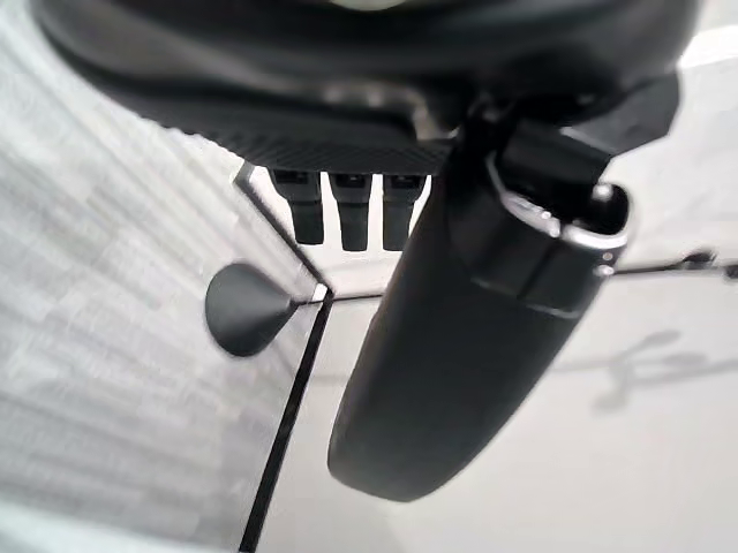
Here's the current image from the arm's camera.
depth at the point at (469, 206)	66 millimeters.
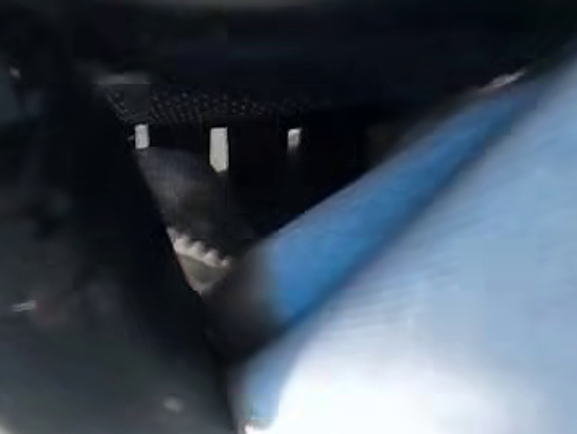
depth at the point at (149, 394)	60 millimeters.
